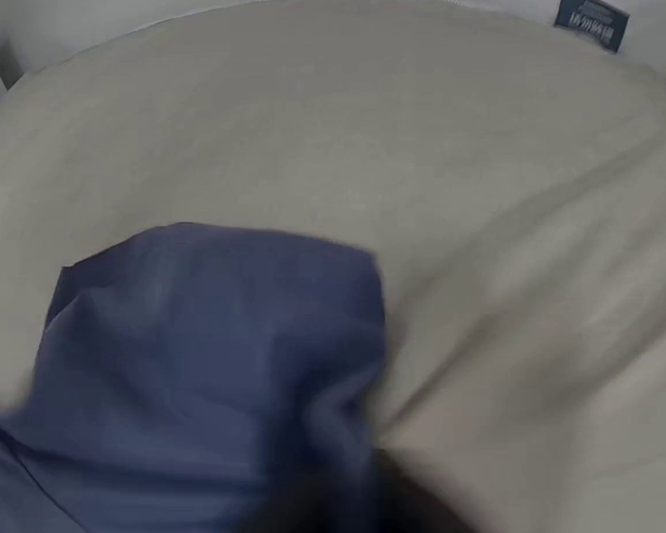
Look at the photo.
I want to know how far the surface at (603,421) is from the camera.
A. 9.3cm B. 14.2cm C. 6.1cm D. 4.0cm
A. 9.3cm
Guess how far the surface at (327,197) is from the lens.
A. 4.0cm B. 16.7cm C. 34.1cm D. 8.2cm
B. 16.7cm
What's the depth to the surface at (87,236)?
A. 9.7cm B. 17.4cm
B. 17.4cm
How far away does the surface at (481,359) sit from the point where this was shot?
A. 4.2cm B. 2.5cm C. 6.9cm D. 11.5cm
D. 11.5cm
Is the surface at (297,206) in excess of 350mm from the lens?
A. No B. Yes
A. No
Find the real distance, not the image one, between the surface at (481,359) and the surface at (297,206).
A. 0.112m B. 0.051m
A. 0.112m
